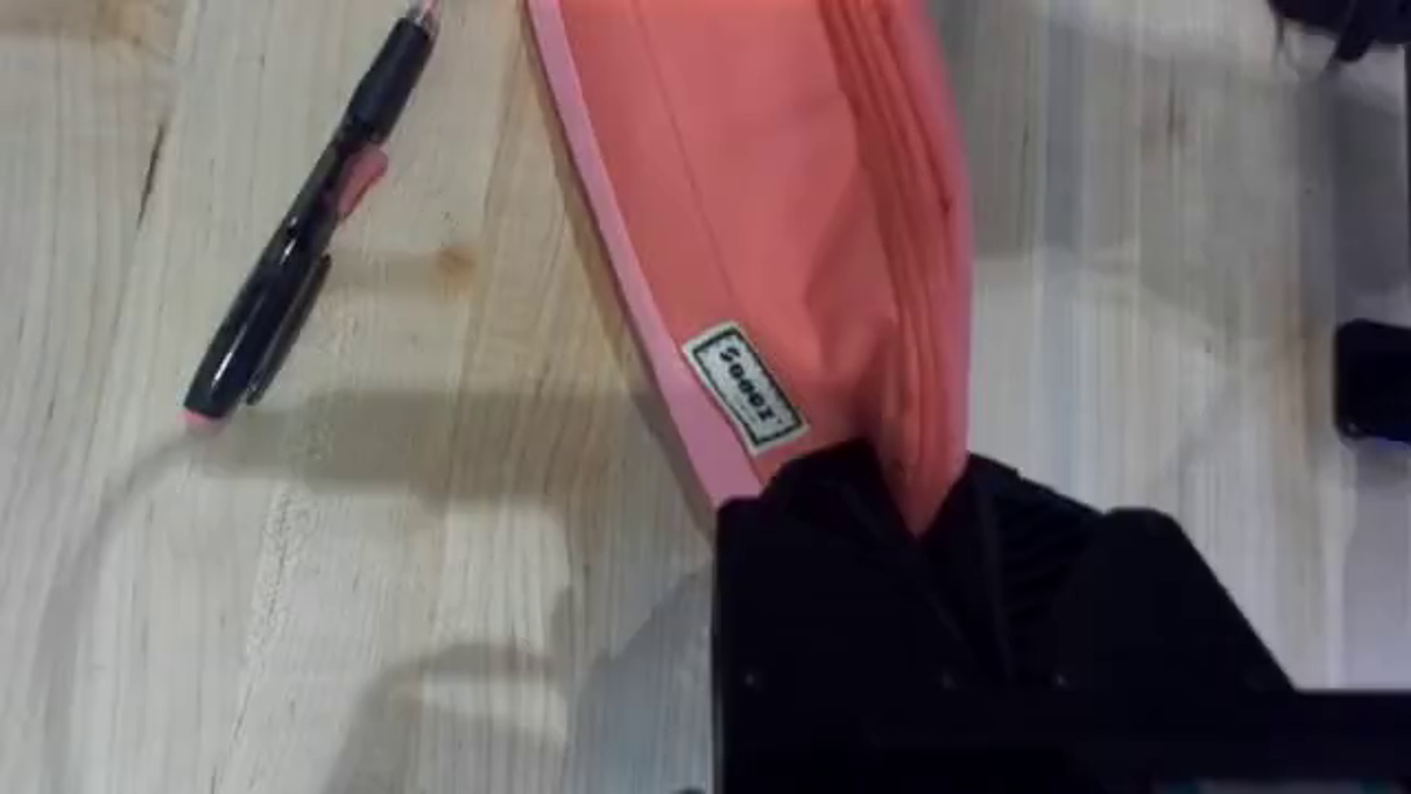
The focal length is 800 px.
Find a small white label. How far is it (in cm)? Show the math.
Position in the image: (761, 411)
Opposite edges: (707, 332), (781, 442)
Size in pixels = √((781 - 707)² + (442 - 332)²) = 133 px
Real size ≈ 3.3 cm
Distance = focal length · real size / size in pixels = 800 · 3.3 / 133 = 19.8 cm
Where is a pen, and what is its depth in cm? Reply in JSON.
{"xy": [256, 334], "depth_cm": 21.9}
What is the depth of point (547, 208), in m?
0.249
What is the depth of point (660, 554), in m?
0.243
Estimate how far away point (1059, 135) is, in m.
0.294
